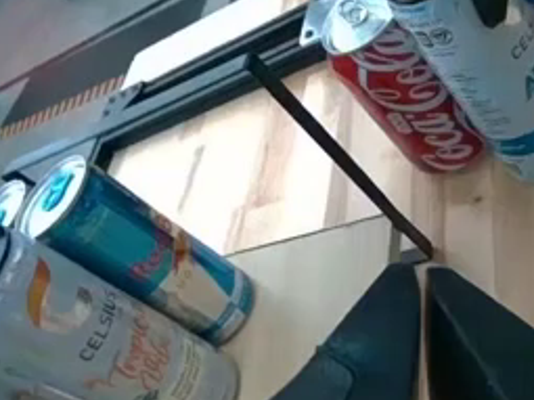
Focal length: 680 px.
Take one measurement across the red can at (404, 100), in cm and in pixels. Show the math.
Actual span: about 13.1 cm
Edges: (335, 0), (453, 171)
Apparent span = sqrt((453 - 335)^2 + (171 - 0)^2) = 208 px
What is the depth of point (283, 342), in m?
0.39
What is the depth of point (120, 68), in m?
3.13
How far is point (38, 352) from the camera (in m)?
0.29
